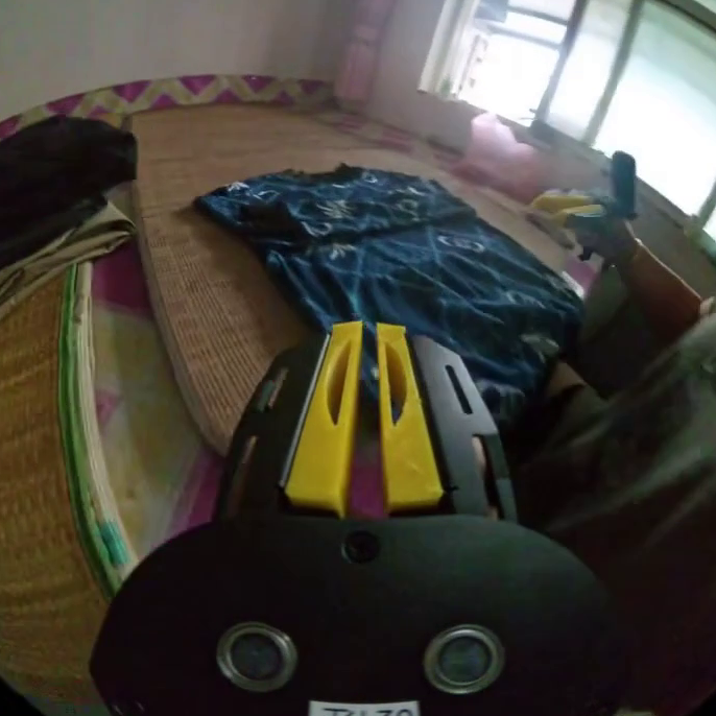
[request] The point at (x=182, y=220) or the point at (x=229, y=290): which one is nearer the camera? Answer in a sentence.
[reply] Between the point at (x=229, y=290) and the point at (x=182, y=220), the nearer to the camera turns out to be the point at (x=229, y=290).
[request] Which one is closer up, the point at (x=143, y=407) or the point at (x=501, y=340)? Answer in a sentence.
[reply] Of the point at (x=501, y=340) and the point at (x=143, y=407), the one nearer the lens is the point at (x=143, y=407).
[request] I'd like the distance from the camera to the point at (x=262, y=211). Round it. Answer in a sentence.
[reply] The point at (x=262, y=211) appears at a camera distance of 51 centimeters.
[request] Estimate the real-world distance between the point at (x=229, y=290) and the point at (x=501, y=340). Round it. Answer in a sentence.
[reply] The distance from the point at (x=229, y=290) to the point at (x=501, y=340) is 44 centimeters.
